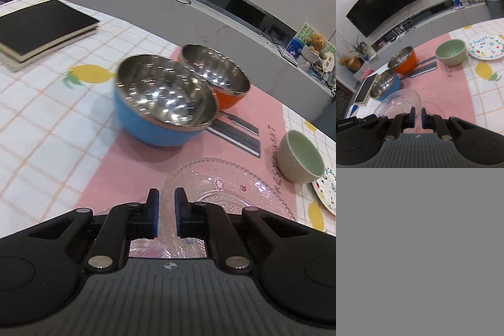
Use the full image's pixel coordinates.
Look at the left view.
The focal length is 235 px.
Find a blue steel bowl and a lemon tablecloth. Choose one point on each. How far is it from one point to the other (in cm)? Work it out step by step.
Blue steel bowl: pixel (165, 104), depth ~ 31.0 cm
Lemon tablecloth: pixel (12, 123), depth ~ 24.2 cm
Difference across the image ~ 19.1 cm
Depth difference = 31.0 - 24.2 = 6.8 cm
Distance = sqrt(difference across the image**2 + depth difference**2) = sqrt(19.1**2 + 6.8**2) = 20.3 cm
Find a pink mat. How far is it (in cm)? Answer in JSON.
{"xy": [131, 173], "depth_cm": 27.0}
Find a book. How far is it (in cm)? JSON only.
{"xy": [37, 30], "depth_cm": 34.3}
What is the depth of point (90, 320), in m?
0.037
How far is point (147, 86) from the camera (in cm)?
31.4
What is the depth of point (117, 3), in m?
1.318
